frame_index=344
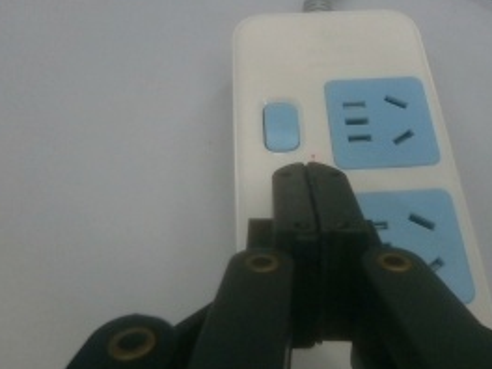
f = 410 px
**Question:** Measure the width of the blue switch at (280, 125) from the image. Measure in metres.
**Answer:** Somewhere near 0.012 meters.

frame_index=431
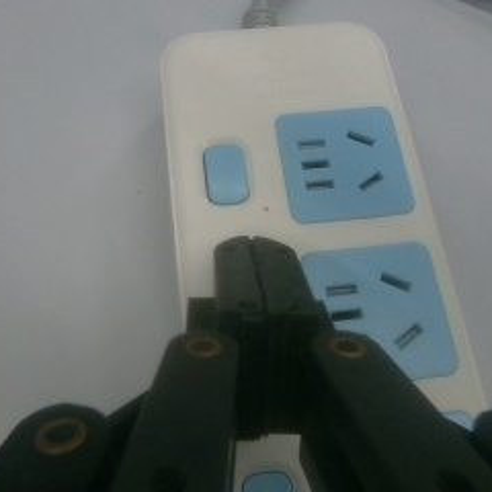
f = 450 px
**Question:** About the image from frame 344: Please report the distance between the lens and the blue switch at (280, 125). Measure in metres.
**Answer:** I'd say 0.135 meters.

